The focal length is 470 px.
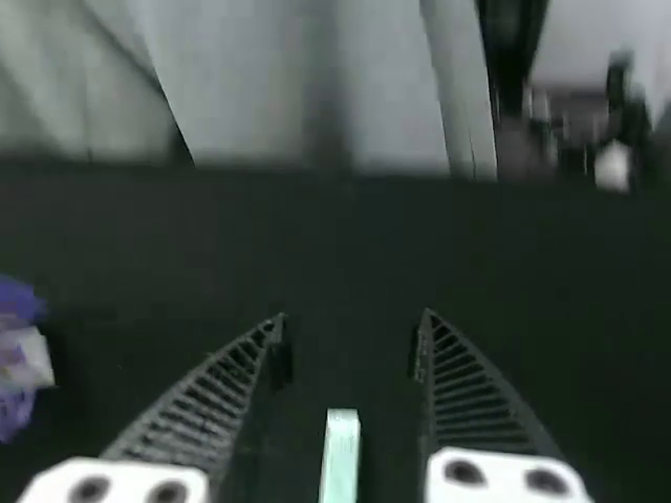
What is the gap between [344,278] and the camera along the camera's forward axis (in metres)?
0.313

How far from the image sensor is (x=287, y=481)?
0.248 meters

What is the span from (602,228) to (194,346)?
0.885ft

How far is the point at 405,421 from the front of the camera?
0.255 meters

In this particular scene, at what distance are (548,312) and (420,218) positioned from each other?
0.333 ft

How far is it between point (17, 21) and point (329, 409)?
492 millimetres

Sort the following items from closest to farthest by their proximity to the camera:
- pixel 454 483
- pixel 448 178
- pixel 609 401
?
1. pixel 454 483
2. pixel 609 401
3. pixel 448 178

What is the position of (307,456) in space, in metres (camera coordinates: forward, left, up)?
(0.253, 0.011, -0.111)

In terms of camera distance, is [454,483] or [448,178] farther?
[448,178]

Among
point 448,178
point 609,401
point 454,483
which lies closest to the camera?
point 454,483

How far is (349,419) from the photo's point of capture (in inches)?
10.06

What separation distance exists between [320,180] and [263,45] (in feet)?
0.604

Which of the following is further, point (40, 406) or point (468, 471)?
point (40, 406)

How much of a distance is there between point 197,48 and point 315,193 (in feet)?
0.713

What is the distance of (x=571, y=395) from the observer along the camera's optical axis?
0.820ft

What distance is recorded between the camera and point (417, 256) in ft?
1.029

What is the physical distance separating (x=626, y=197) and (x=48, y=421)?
15.40 inches

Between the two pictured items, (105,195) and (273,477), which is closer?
(273,477)

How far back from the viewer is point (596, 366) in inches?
10.09

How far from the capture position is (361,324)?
0.959 ft

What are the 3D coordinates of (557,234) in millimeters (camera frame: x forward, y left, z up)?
(307, -146, 8)

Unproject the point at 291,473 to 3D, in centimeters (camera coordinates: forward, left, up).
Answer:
(25.0, 2.0, -11.8)

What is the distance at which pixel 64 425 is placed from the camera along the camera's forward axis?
0.933 feet
